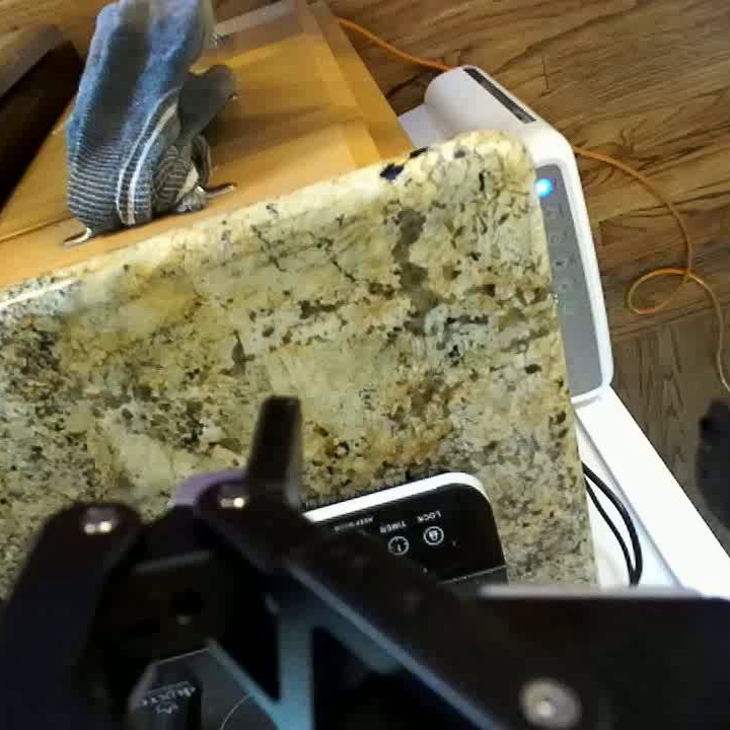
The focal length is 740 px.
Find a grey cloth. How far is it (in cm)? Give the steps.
Location: (135, 133)
Opposite edges: (67, 122), (212, 122)
Size in the image = 212 - 67 = 145 px
Physical size: about 11.4 cm
Depth = focal length * physical size / size in the image = 740 * 11.4 / 145 = 58.2 cm
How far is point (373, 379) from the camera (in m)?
0.470
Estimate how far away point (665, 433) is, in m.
1.863
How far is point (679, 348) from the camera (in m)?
1.704
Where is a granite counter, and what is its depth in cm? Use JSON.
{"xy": [322, 335], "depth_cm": 44.5}
